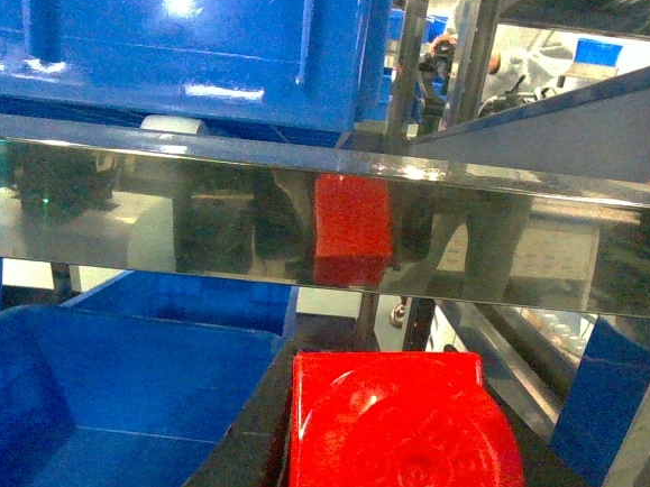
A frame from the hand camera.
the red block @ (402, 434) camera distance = 6.2cm
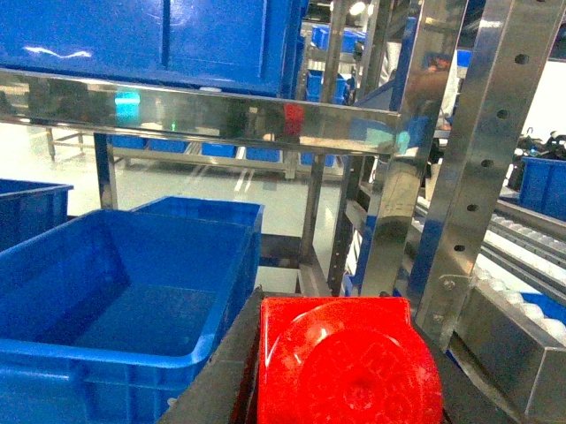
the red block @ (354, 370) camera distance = 6.3cm
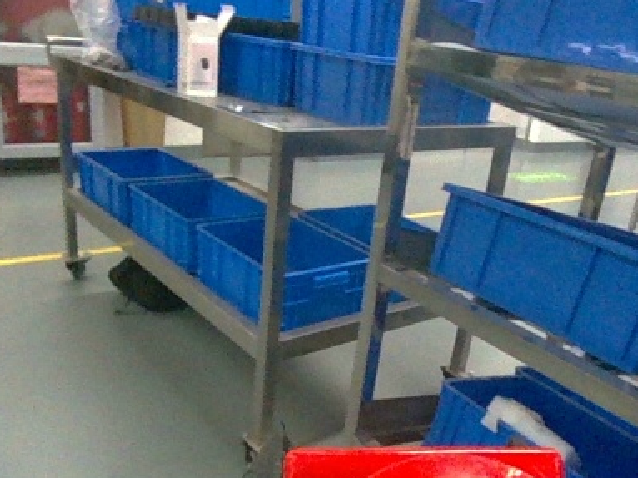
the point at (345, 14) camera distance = 167.0cm
